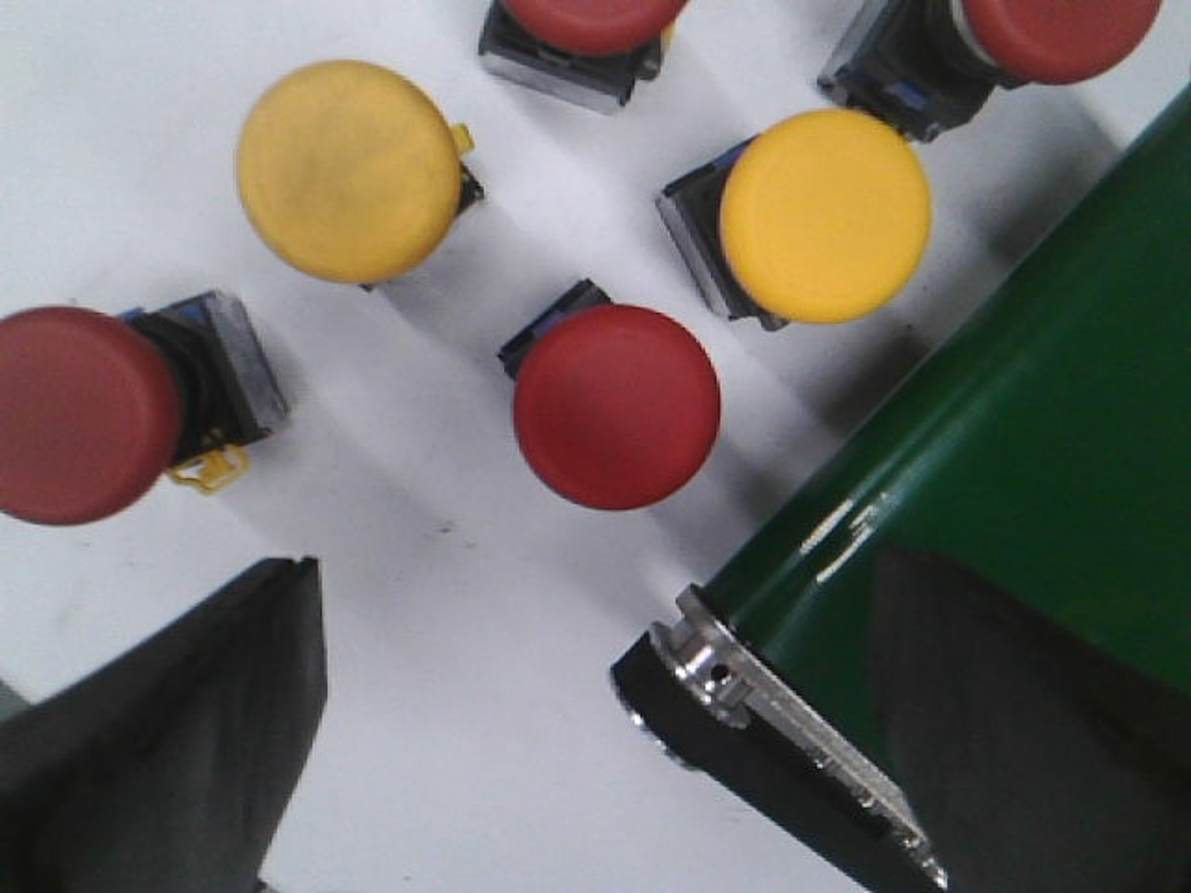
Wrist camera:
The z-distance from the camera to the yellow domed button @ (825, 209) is 16 centimeters.
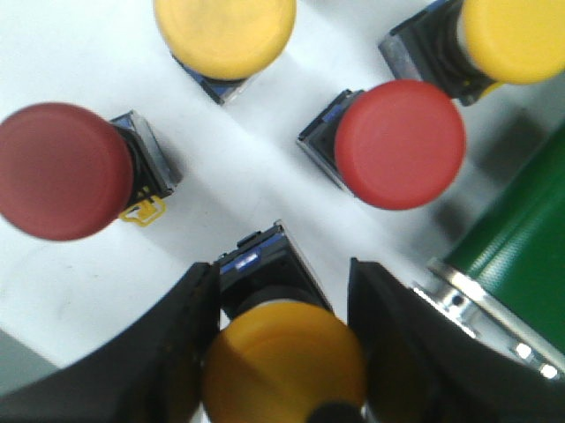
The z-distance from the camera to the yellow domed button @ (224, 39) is 12 centimeters.
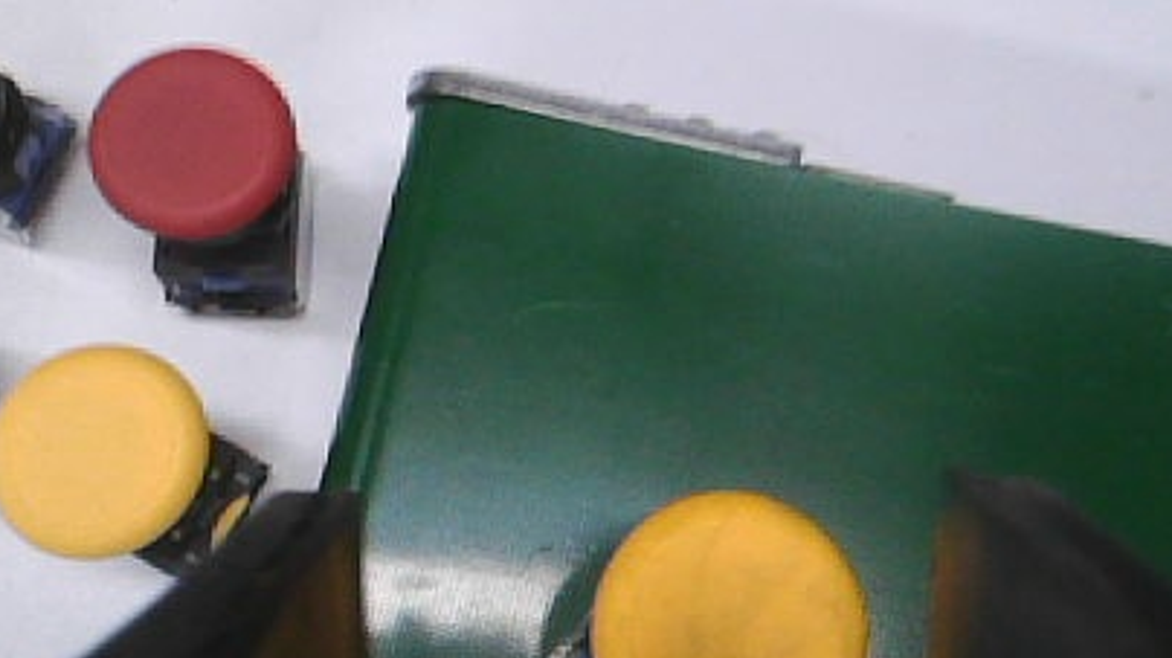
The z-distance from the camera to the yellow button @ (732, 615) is 20 centimeters.
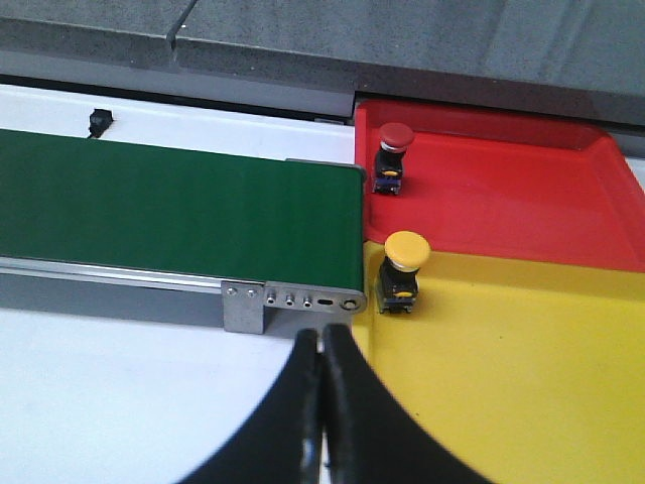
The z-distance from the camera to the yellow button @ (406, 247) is 41 centimeters.
